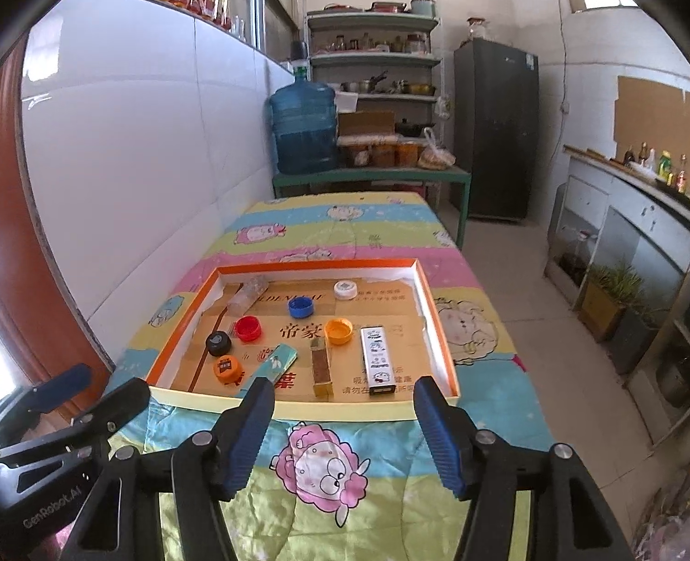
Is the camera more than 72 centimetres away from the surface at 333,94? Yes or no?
Yes.

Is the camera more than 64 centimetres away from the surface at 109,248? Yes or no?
No.

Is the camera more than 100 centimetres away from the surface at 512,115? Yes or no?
Yes.

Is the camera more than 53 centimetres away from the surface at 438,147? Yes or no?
Yes.

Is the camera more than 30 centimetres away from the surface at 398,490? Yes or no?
No.

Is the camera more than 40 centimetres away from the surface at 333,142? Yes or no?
Yes.

